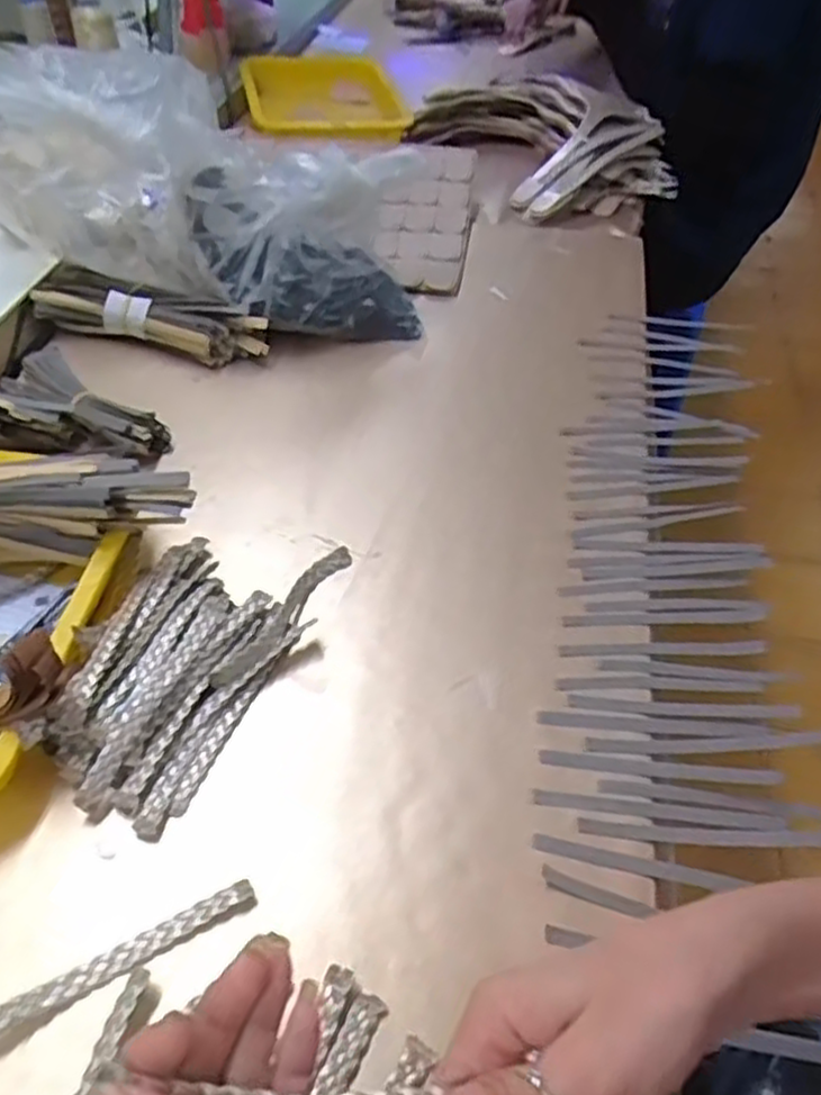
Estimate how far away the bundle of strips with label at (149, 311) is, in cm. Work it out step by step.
Edge pixels: (31, 289), (269, 351)
Actual span ≈ 21.2 cm
Span in the image = √((269 - 31)² + (351 - 289)²) = 246 px
Focal length ≈ 820 px
Distance from the camera = focal length × actual span / span in the image = 820 × 21.2 / 246 = 70.7 cm
